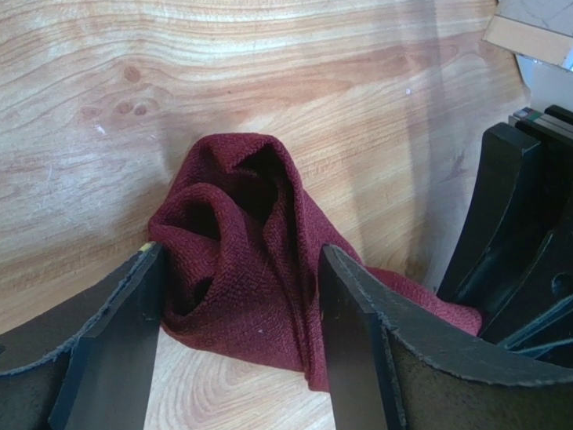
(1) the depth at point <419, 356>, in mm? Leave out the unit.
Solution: 75
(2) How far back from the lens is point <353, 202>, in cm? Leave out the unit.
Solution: 22.9
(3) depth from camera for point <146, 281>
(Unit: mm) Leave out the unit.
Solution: 116
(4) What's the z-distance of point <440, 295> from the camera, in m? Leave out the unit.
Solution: 0.241
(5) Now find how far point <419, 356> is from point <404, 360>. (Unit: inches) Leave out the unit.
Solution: 0.1
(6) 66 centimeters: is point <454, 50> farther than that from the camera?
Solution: nope
